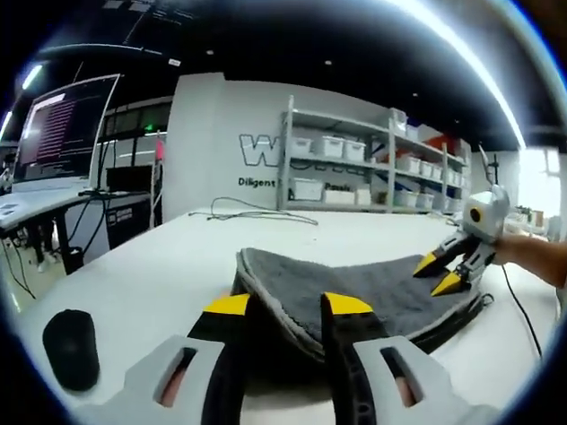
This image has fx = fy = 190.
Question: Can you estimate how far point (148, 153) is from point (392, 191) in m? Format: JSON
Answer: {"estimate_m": 4.21}

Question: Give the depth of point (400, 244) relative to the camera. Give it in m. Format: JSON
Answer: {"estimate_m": 0.47}

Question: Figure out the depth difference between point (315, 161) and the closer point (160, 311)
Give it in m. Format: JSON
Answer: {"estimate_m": 2.64}

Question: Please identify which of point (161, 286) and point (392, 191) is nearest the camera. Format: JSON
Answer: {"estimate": "point (161, 286)"}

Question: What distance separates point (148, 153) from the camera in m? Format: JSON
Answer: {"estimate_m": 2.83}

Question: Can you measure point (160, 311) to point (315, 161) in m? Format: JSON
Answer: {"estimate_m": 2.85}

